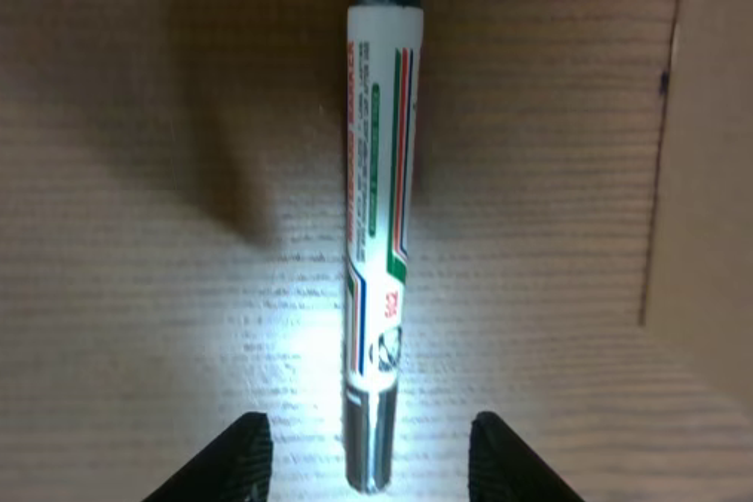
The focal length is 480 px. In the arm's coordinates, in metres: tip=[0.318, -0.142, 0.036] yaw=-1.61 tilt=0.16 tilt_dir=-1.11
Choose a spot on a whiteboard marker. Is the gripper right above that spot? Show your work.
Whiteboard marker: at (385, 23)
Spot straight below the gripper: (344, 354)
Error right in the picture: about 0.008 m
Error up in the picture: about 0.076 m
Picture right, in the arm's axes = (cos(yaw), sin(yaw)) = (cos(-1.61), sin(-1.61)) = (-0.039, -0.999)
Picture up, in the arm's axes = (-sin(yaw), cos(yaw)) = (0.999, -0.039)
Move = error right * picture right + error up * picture up = 0.008 * (-0.039, -0.999) + 0.076 * (0.999, -0.039) = (0.076, -0.011) m
Goal = tip + move = (0.318, -0.142) + (0.076, -0.011) = (0.394, -0.153) m
Length of the move = sqrt(0.076^2 + (-0.011)^2) = 0.077 m
Lined up (within 0.02 m)? 0.077 >= 0.02, so no
